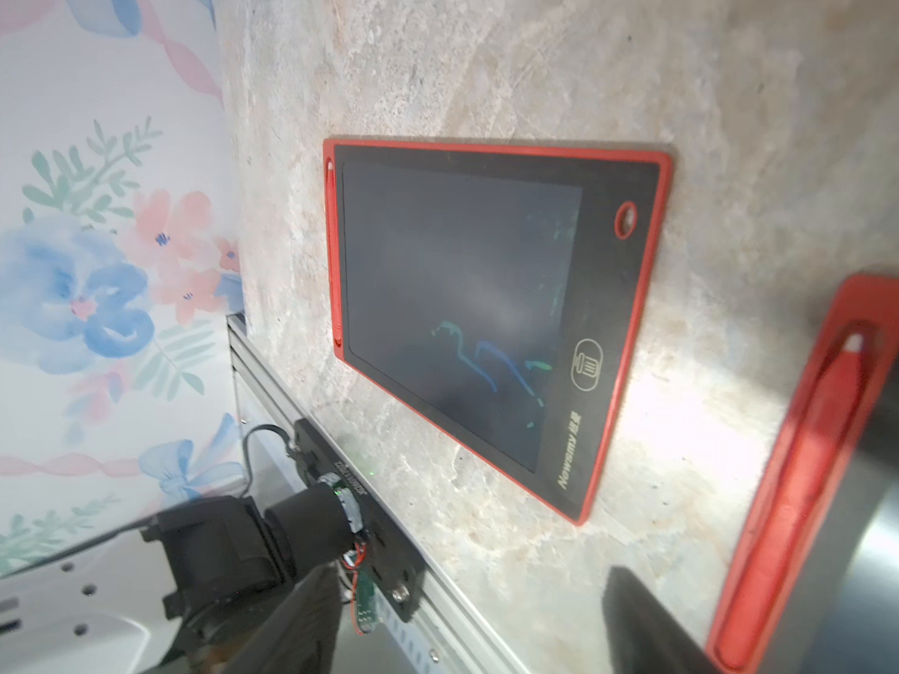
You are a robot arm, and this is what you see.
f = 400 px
Are the gripper and the writing tablet seen at [495, 245] aligned to within 2 cm? Reply YES or NO. NO.
